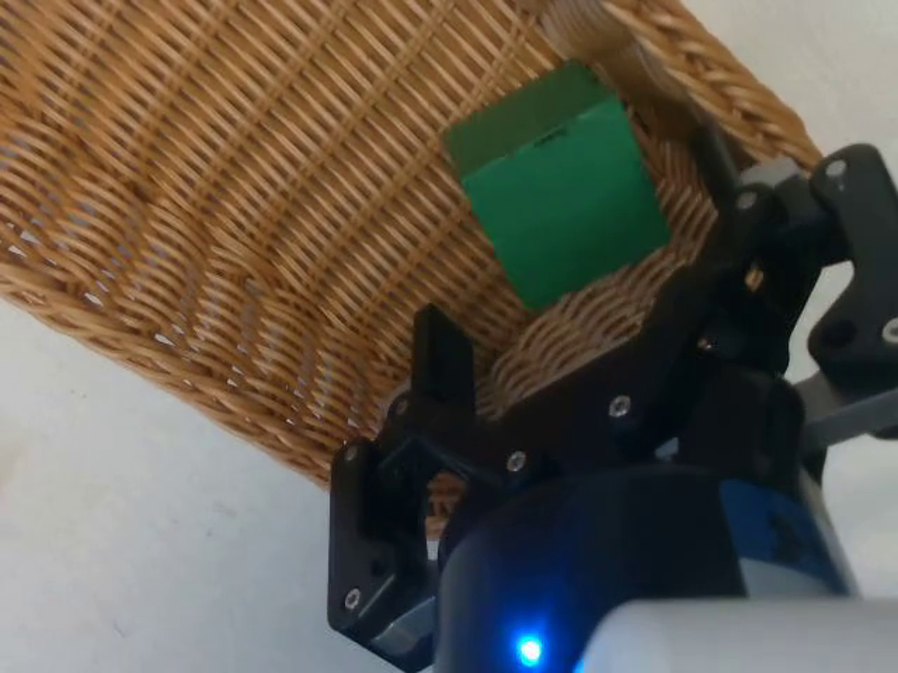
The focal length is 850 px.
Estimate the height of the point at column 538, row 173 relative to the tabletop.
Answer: about 6.8 cm
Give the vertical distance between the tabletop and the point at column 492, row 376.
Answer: about 2.1 cm
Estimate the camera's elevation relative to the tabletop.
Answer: about 29.1 cm
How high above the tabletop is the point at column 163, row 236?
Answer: about 2.3 cm
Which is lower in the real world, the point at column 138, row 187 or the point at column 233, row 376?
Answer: the point at column 138, row 187
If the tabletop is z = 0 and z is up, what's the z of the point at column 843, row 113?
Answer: about 0.0 cm
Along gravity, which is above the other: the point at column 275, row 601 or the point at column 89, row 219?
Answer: the point at column 89, row 219
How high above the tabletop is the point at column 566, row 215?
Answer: about 6.8 cm
